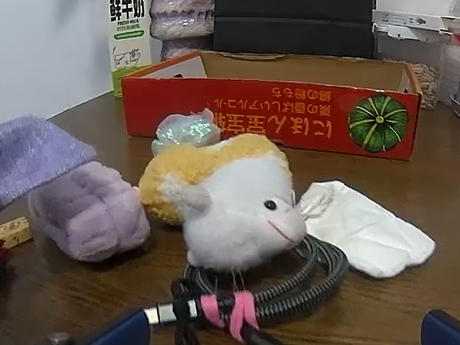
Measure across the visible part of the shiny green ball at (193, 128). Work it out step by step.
Real size ≈ 5.3 cm
Opposite edges: (155, 135), (217, 125)
Apparent size = √((217 − 155)² + (135 − 125)²) = 63 px
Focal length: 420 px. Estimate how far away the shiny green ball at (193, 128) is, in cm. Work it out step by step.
Depth = focal length × real size ÷ apparent size = 420 × 5.3 ÷ 63 = 35.3 cm
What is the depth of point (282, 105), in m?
0.415
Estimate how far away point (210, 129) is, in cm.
32.9
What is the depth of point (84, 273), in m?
0.240
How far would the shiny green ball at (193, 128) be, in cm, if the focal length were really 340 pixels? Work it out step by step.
Depth = focal length × real size ÷ apparent size = 340 × 5.3 ÷ 63 = 28.6 cm
